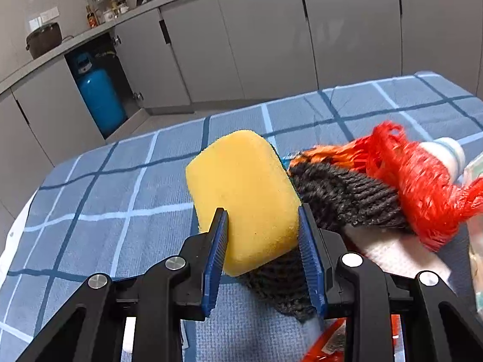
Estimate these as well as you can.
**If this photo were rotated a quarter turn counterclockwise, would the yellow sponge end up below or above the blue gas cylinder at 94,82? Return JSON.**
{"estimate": "above"}

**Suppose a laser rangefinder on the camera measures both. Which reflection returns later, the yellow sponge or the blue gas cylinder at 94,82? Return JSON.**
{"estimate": "the blue gas cylinder"}

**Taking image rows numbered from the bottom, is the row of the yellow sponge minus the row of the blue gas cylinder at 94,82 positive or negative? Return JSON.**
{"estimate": "negative"}

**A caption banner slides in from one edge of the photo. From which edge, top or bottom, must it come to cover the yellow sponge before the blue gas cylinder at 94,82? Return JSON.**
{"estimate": "bottom"}

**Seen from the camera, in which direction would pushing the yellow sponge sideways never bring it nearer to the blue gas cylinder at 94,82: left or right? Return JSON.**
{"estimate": "right"}

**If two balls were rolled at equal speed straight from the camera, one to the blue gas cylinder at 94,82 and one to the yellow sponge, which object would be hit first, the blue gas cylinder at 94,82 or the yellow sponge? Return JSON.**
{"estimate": "the yellow sponge"}

